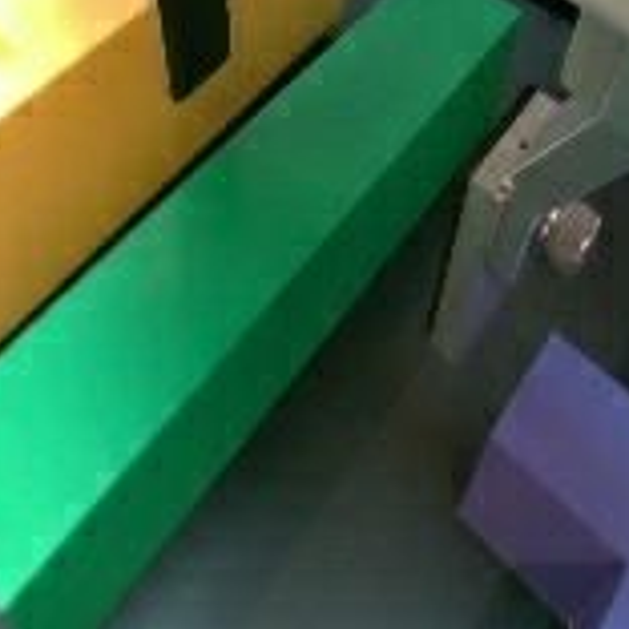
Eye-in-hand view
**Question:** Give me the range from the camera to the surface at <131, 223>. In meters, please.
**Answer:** In this image, the depth of the surface at <131, 223> is roughly 0.206 metres.

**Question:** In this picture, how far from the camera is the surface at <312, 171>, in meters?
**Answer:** The range from the camera to the surface at <312, 171> is 0.169 metres.

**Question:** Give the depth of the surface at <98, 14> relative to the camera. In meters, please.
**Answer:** The surface at <98, 14> lies at roughly 0.168 metres from the camera.

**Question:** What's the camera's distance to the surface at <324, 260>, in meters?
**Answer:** The estimated depth of the surface at <324, 260> from the camera is 0.164 metres.

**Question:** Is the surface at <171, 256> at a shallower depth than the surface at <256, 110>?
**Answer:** Yes.

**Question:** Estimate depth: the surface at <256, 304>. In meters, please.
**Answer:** Looking through the camera, the surface at <256, 304> is about 0.147 metres away.

